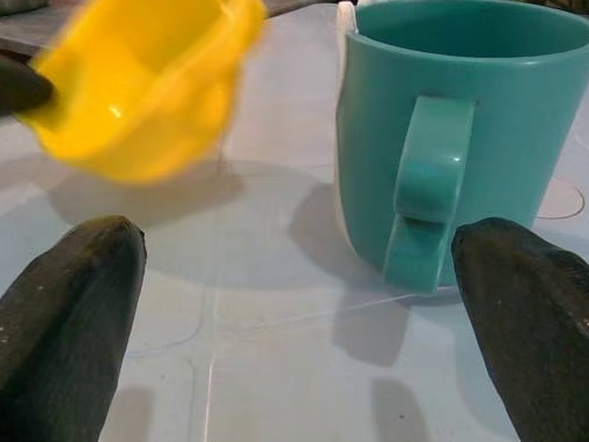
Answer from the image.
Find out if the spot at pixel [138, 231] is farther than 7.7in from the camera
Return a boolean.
False
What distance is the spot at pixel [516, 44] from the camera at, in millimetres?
173mm
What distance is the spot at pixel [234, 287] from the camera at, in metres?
0.183m
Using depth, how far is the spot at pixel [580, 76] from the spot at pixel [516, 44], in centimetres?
5.0cm
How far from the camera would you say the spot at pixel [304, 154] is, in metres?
0.273m
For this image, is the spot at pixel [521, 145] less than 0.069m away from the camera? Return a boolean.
False
